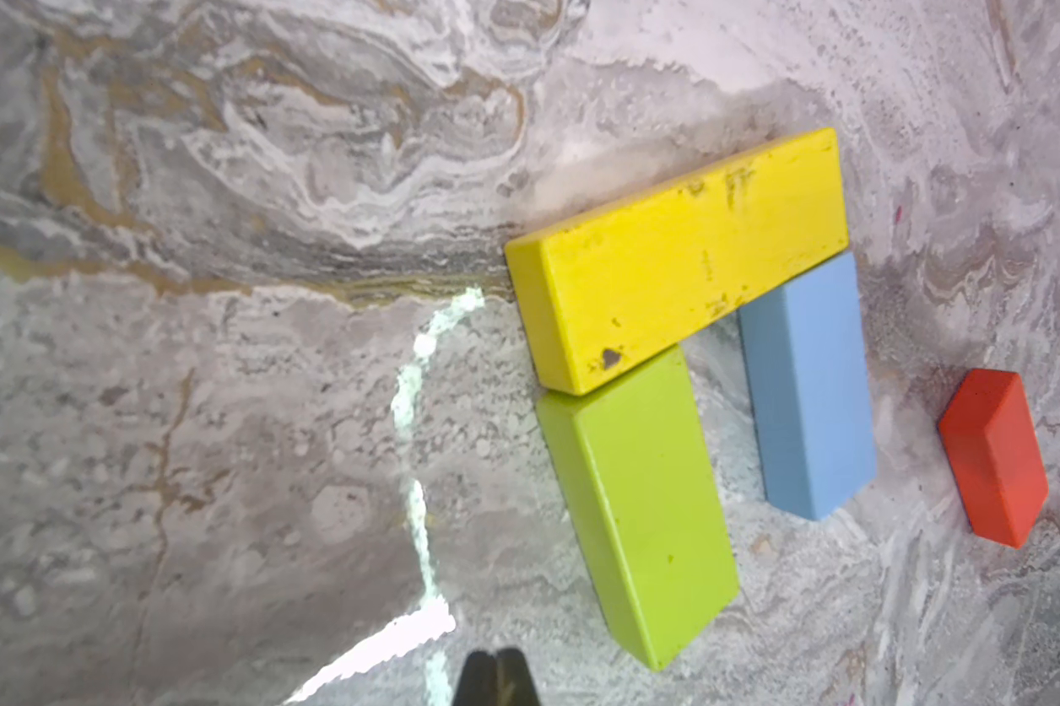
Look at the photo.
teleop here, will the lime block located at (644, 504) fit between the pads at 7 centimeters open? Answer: yep
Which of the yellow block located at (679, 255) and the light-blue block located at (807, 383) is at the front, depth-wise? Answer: yellow block
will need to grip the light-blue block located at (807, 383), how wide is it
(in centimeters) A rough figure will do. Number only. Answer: 3
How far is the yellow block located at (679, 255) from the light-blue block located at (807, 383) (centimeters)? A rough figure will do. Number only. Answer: 5
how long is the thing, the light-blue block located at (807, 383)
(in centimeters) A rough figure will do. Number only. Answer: 6
